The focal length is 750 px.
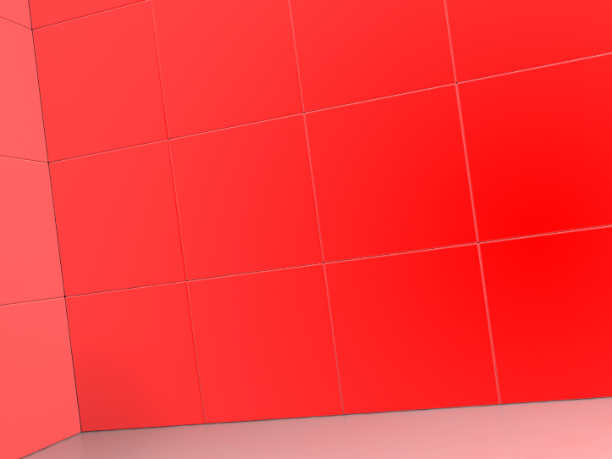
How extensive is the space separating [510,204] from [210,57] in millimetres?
1119

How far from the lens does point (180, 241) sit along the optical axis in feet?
8.58

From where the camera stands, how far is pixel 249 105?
254 cm

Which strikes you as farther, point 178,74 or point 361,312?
point 178,74

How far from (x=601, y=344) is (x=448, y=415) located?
0.50 metres

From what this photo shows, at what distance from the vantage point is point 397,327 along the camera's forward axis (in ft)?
7.84

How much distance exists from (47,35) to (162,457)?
160cm

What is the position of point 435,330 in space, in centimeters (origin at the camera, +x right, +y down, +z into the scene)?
(41, 32, 235)

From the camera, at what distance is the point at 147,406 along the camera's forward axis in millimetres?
2650

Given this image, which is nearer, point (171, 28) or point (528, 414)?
point (528, 414)

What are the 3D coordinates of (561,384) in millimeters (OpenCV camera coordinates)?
(764, 462, 2241)

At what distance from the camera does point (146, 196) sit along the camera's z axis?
2655 millimetres

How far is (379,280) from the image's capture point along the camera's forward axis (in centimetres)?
240

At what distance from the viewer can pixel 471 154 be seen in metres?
2.32

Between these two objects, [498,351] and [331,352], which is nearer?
[498,351]

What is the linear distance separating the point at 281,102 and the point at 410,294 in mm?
762

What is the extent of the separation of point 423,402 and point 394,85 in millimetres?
1009

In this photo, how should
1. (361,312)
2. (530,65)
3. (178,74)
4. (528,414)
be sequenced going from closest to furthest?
1. (528,414)
2. (530,65)
3. (361,312)
4. (178,74)

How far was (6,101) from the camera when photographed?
2598mm

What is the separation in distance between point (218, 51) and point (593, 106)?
4.01 feet

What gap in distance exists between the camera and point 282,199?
250 centimetres

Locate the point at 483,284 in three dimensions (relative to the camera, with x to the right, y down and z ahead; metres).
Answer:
(0.55, 0.17, 2.31)

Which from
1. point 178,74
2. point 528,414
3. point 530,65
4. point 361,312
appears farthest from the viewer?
point 178,74
